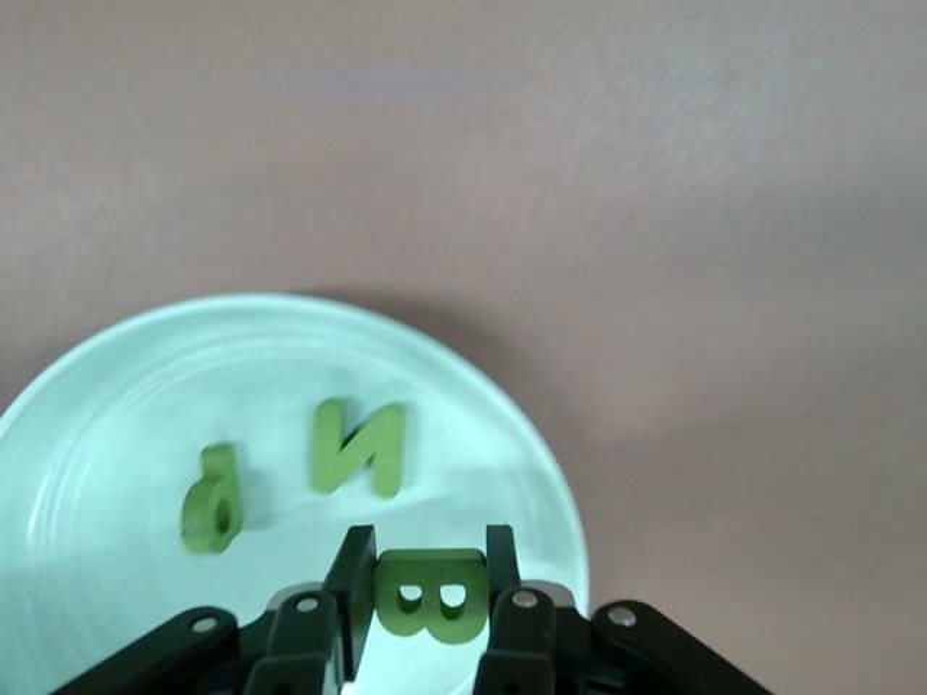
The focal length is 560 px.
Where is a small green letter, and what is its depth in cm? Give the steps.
Location: (378, 440)
Opposite edges: (313, 445), (402, 451)
Size in the image = sqrt((402 - 313)^2 + (451 - 445)^2) = 89 px
True size: about 2.9 cm
Depth = focal length * true size / size in the image = 560 * 2.9 / 89 = 18.2 cm
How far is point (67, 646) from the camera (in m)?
0.195
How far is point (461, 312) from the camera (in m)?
0.191
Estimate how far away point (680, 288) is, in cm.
19.1
